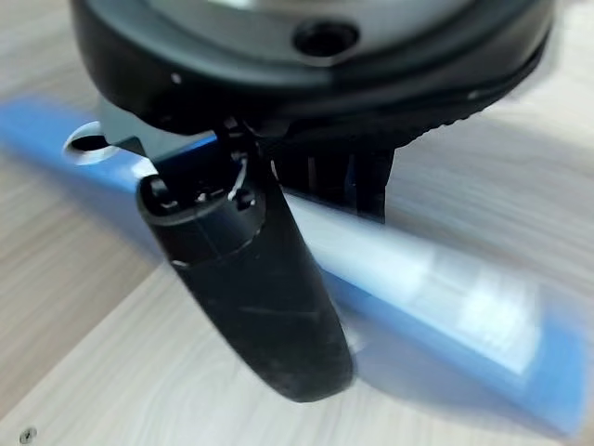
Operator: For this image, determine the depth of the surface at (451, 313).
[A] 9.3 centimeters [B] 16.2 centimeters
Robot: [A]
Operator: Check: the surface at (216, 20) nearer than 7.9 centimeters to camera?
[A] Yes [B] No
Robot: [A]
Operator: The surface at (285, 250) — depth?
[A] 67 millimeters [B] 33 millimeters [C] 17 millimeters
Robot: [A]
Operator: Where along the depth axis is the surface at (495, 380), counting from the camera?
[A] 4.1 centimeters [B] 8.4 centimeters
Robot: [B]
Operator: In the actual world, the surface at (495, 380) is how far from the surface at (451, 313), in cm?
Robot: 2.1 centimeters
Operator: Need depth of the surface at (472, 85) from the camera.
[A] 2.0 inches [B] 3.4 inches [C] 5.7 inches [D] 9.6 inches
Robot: [A]
